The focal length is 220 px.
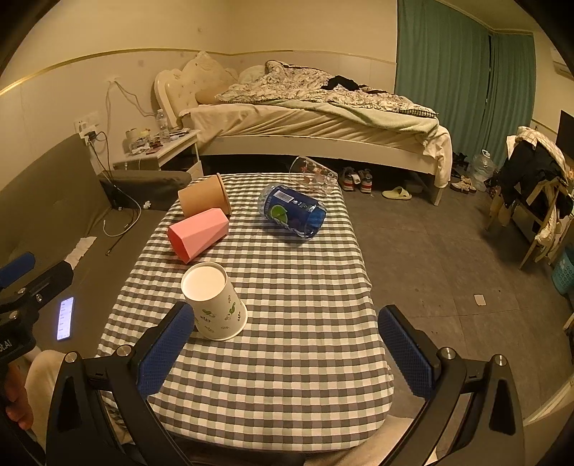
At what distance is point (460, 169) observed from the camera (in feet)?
7.198

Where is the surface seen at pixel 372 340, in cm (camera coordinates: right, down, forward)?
(10.7, 12.5, 24.2)

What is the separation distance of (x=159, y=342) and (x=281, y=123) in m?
1.448

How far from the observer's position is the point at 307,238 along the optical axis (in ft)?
1.264

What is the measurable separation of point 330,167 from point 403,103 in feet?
2.486

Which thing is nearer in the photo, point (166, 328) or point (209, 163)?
point (166, 328)

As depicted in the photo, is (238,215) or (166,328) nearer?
(166,328)

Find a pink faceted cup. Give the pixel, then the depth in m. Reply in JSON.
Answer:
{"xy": [198, 233], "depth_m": 0.325}

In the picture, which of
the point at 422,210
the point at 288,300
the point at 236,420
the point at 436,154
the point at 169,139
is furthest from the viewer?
the point at 422,210

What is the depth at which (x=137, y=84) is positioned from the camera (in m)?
0.928

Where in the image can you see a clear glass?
[314, 176]

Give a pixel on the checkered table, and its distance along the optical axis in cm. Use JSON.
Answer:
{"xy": [287, 323], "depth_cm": 26.9}

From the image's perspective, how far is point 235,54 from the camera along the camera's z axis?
2002 mm

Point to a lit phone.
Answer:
[65, 317]

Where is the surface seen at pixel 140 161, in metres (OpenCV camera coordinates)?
(-0.774, -0.422, 0.929)

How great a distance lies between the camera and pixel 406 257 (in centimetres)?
105.4

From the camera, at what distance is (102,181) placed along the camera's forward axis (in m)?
0.778

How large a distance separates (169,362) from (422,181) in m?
2.032

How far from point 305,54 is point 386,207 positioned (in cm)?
214.9

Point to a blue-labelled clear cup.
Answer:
(292, 210)

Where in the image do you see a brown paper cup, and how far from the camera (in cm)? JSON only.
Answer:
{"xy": [203, 199], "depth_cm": 37.6}

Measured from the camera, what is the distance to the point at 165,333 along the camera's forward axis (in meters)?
0.075

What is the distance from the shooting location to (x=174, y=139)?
3.585 feet
